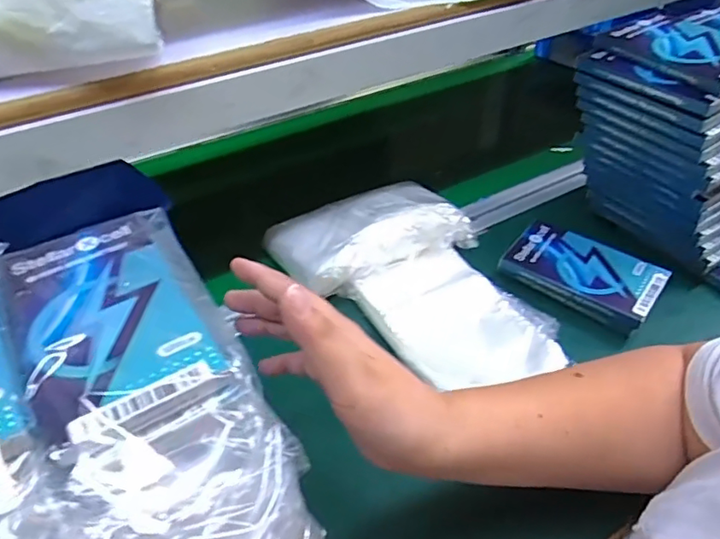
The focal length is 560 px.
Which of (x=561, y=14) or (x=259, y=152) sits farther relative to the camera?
(x=259, y=152)

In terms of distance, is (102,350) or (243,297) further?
(243,297)

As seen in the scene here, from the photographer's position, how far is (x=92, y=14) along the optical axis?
1.077ft

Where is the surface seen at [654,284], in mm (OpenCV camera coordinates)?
(266, 13, 507)

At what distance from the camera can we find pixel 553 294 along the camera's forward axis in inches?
20.65

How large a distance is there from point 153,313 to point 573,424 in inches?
9.37

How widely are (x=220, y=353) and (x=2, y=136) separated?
218 mm

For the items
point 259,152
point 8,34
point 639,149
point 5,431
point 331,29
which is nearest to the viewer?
point 5,431

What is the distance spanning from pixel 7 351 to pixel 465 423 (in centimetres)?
22.8

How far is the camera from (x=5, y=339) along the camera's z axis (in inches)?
10.27

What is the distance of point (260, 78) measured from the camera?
408mm

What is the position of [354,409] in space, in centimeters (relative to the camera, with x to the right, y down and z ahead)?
(-0.3, 6.9, 27.6)

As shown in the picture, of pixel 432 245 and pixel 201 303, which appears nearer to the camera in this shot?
pixel 201 303

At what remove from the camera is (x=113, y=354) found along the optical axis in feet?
0.847

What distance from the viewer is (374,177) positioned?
743 mm

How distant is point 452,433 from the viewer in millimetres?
297

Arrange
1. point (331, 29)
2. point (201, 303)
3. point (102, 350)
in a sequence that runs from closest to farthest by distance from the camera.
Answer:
point (102, 350)
point (201, 303)
point (331, 29)

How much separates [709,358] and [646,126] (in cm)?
25.7

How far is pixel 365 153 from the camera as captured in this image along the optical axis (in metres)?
0.735

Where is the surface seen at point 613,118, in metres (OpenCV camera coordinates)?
(0.237, -0.141, 0.523)

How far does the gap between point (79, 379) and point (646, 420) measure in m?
0.303

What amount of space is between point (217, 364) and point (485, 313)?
12.12 inches

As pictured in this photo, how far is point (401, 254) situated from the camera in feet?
1.782
